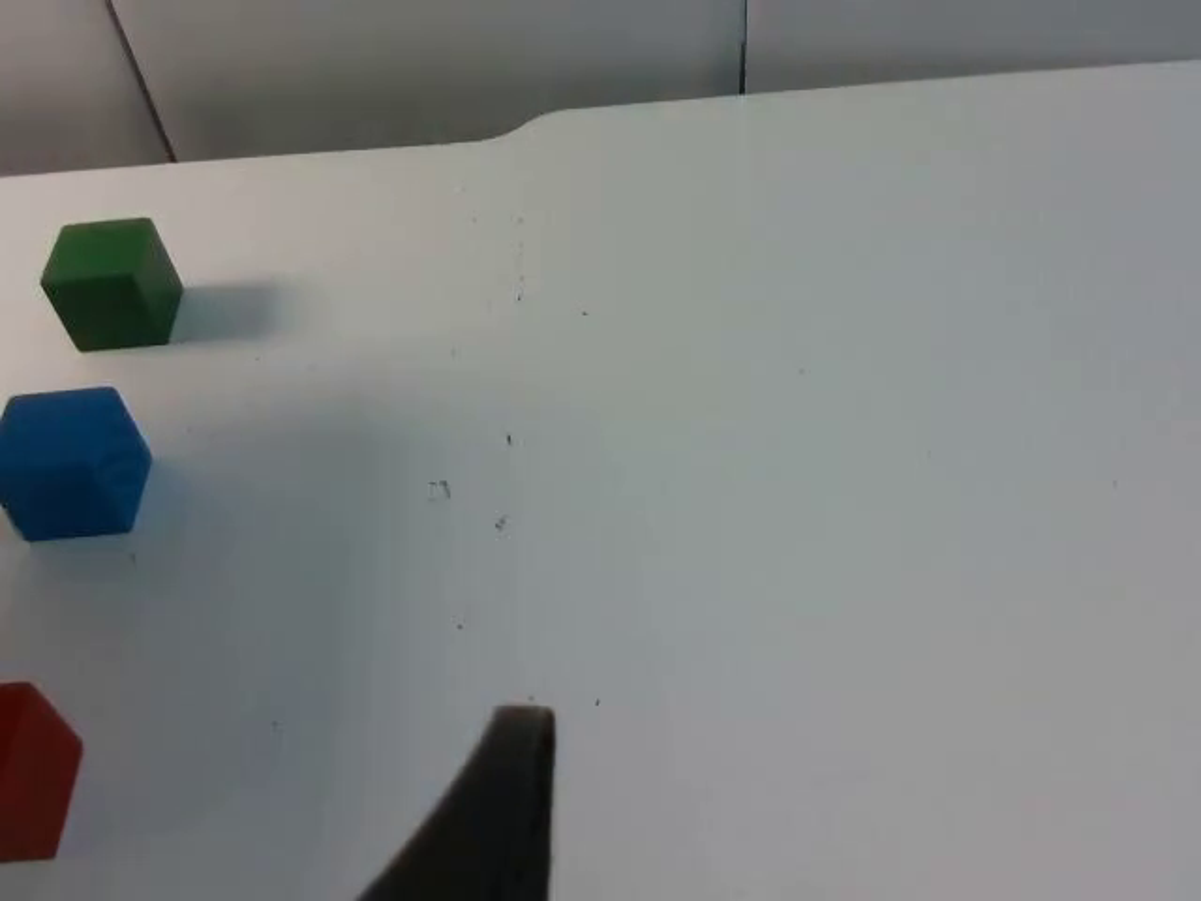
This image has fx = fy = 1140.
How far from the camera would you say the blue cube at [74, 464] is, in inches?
The blue cube at [74, 464] sits about 21 inches away.
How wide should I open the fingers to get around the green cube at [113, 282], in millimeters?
About 72 millimeters, judging by the image.
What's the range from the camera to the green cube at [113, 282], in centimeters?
61 centimeters from the camera.
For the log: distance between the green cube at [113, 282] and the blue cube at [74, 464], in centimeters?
My estimate is 14 centimeters.
